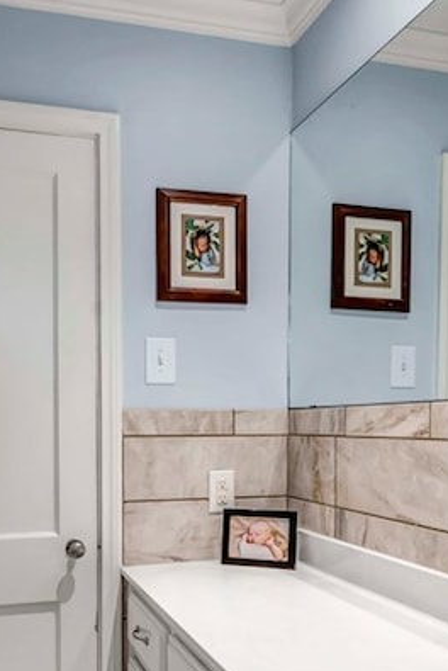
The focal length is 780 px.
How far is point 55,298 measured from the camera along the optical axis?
213 centimetres

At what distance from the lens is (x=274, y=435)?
2.28 m

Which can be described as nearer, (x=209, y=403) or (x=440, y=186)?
(x=440, y=186)

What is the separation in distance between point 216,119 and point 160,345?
0.67 meters

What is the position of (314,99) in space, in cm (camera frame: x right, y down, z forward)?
(25, -63, 225)

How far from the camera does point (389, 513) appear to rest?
5.77ft

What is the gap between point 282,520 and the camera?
2.11 m

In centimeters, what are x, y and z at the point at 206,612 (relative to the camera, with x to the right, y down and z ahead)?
(-4, 59, 158)

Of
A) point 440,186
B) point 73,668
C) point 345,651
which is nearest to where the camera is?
point 345,651

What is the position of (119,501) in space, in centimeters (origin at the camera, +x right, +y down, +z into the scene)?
(-29, 47, 212)

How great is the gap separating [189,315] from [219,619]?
96cm

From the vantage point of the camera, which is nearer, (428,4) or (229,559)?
(428,4)

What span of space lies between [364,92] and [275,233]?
0.50 m

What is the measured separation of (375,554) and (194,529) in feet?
1.96

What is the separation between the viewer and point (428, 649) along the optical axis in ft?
4.39

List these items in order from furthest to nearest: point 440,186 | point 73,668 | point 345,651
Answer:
point 73,668, point 440,186, point 345,651

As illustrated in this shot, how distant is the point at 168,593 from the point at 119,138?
1.24 meters

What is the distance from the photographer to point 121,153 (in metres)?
2.24

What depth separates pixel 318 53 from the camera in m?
2.25

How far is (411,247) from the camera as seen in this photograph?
1.80m

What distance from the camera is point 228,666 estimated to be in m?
1.22

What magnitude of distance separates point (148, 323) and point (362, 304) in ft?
1.99

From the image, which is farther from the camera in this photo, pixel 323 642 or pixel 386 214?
pixel 386 214
